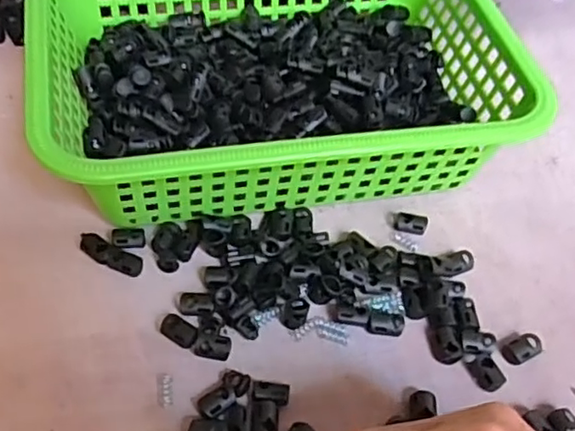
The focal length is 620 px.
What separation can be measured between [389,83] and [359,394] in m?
0.218

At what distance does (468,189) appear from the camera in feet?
1.438

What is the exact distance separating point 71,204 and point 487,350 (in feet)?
0.892

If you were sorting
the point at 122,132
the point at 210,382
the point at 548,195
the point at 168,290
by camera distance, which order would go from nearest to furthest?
the point at 210,382 → the point at 168,290 → the point at 122,132 → the point at 548,195

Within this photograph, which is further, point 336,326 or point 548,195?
point 548,195

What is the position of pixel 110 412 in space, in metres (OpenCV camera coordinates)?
(-0.092, 0.102, 0.307)

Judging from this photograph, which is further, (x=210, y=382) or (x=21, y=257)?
(x=21, y=257)

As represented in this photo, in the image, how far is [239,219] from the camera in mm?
394

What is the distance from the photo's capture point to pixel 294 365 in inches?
13.13

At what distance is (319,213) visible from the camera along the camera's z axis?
0.409 m

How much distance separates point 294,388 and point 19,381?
0.145m

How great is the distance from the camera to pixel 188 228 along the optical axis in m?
0.386

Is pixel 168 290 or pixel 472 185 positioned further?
pixel 472 185

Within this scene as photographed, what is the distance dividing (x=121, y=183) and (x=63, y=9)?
17.2 cm

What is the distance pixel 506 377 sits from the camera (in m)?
0.336

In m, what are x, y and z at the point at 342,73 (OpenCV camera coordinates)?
(0.035, -0.090, 0.424)

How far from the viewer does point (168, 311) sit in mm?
349

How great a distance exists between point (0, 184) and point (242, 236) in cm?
16.6

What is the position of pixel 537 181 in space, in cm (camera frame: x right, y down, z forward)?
(17.4, -2.2, 44.8)

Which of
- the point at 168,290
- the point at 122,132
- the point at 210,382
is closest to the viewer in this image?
the point at 210,382

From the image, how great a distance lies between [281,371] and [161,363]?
0.066 m

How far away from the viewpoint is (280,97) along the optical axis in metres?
0.433

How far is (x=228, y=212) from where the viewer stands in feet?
1.253
